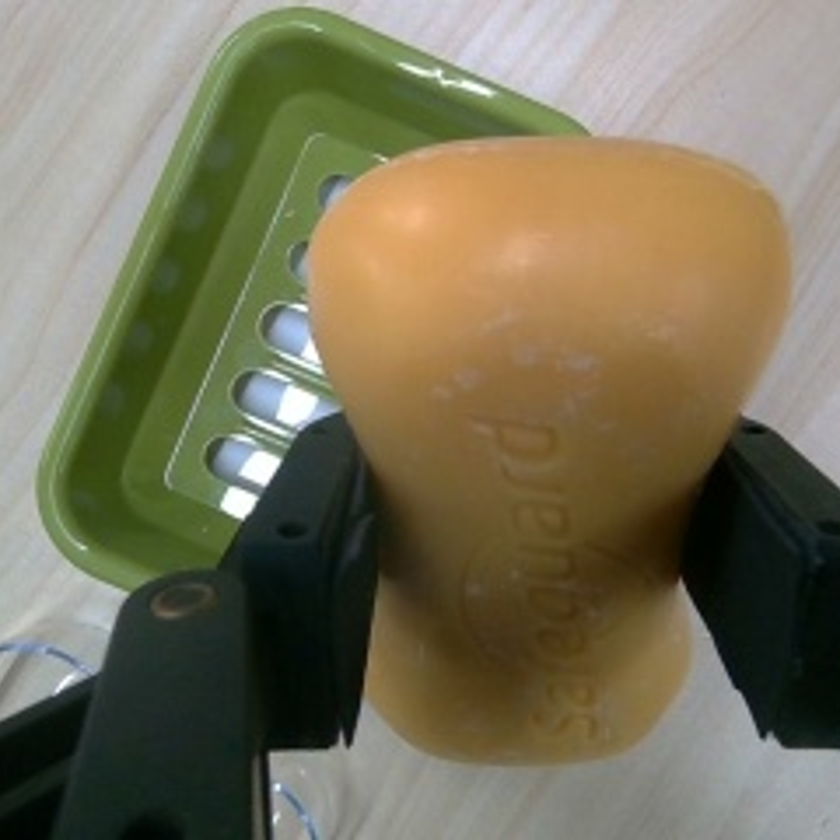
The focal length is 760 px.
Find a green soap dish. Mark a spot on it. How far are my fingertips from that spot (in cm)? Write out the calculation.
Where the fingertips would meet: pixel (523, 471), depth ~ 11.4 cm
Green soap dish: pixel (197, 393), depth ~ 18.1 cm
Ahead = object depth - fingertip depth = 18.1 - 11.4 = 6.7 cm
Right of the fingertips ~ -7.2 cm
Down from the fingertips ~ -1.4 cm
Total distance = sqrt(ahead**2 + right**2 + down**2) = sqrt(6.7**2 + (-7.2)**2 + (-1.4)**2) = 9.9 cm
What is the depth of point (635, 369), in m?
0.071
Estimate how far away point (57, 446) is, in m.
0.155
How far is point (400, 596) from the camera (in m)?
0.091
